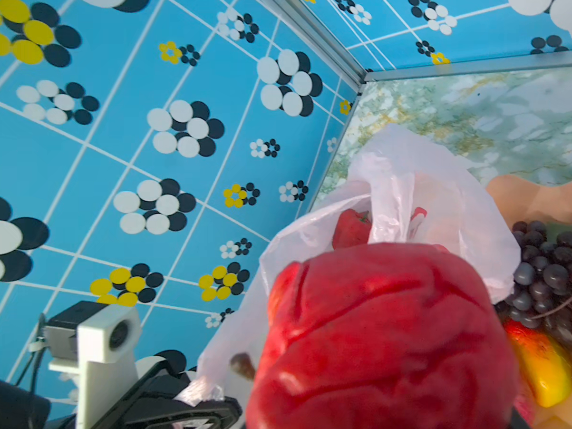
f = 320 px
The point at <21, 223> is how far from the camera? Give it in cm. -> ~59.4 cm
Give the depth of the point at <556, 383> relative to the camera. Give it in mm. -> ~217 mm
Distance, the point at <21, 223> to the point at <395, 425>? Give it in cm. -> ~66.2 cm
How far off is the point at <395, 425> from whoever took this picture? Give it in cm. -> ~5.7 cm
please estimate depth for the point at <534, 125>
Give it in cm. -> ~34.6 cm
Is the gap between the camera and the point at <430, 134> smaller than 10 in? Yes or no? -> no
